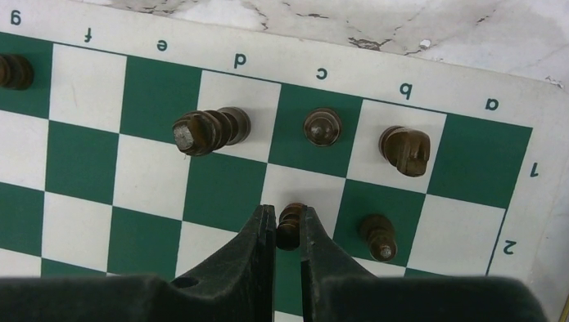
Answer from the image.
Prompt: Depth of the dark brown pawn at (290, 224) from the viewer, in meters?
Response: 0.146

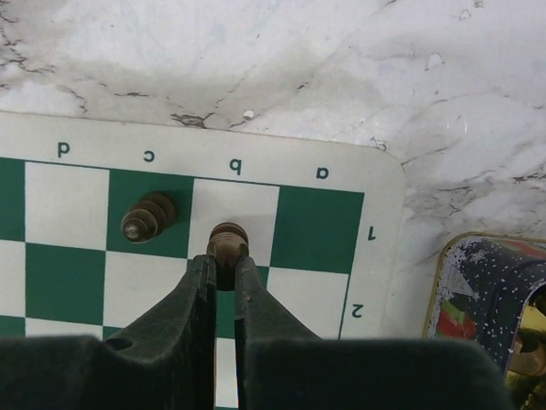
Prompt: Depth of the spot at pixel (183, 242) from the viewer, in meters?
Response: 0.181

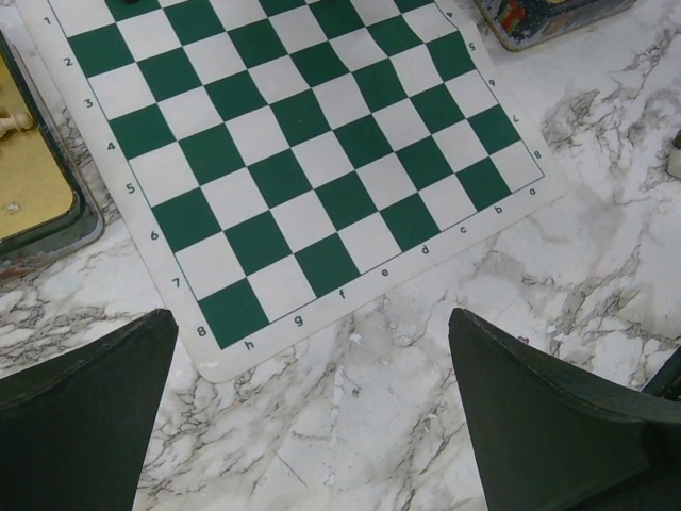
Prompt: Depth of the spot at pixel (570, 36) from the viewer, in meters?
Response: 0.439

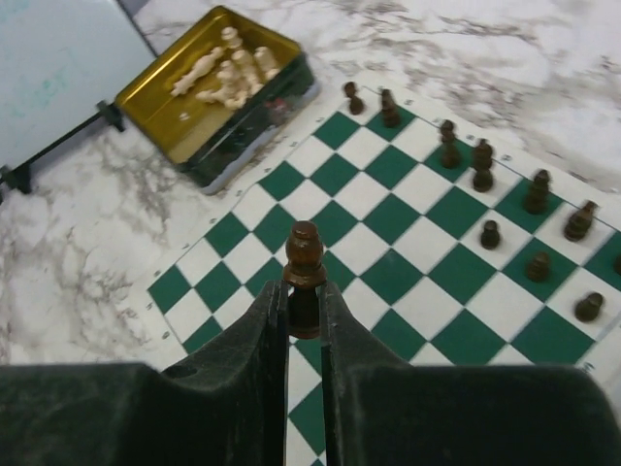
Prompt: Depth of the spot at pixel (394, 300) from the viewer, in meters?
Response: 0.320

